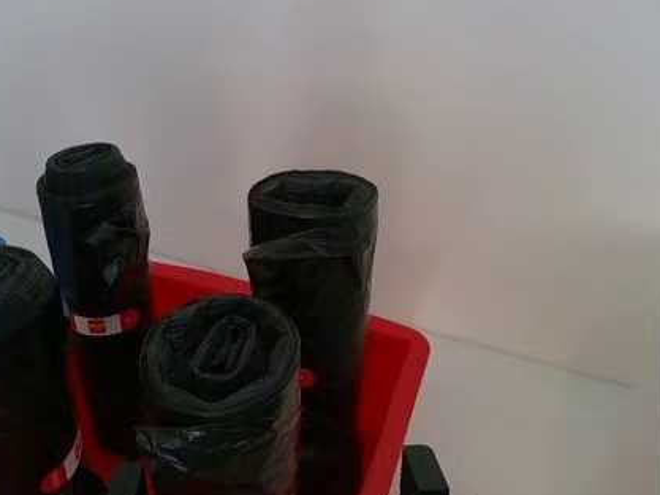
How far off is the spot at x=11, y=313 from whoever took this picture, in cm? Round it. 16 cm
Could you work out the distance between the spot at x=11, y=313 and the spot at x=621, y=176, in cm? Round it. 30 cm
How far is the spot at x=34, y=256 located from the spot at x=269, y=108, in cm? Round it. 23 cm
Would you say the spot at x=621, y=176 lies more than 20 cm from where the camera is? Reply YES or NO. YES
